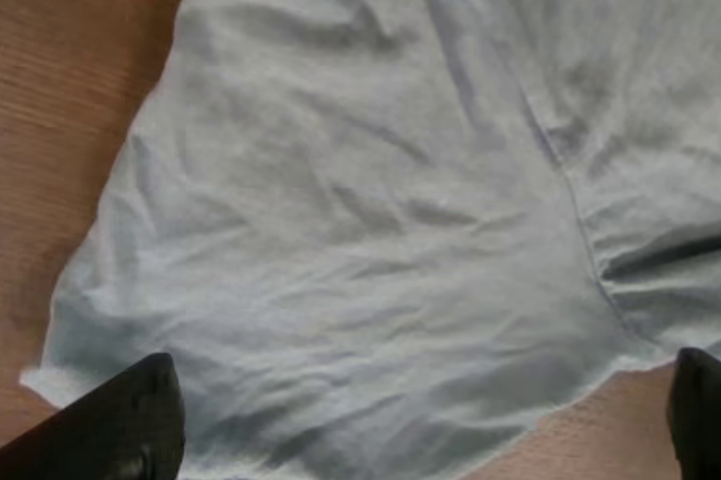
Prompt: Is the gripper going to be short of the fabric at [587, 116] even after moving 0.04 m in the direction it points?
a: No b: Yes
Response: b

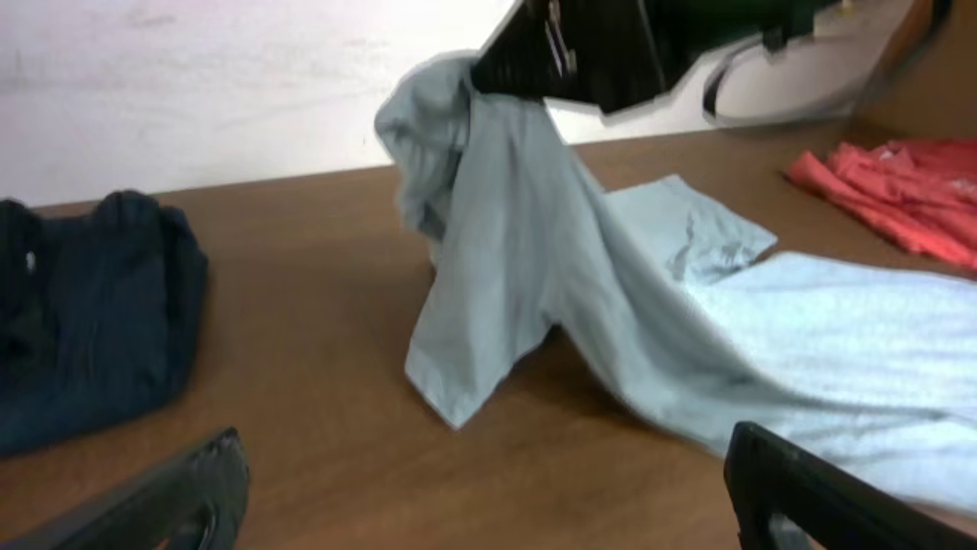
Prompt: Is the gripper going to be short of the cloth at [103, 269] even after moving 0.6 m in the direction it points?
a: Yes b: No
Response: b

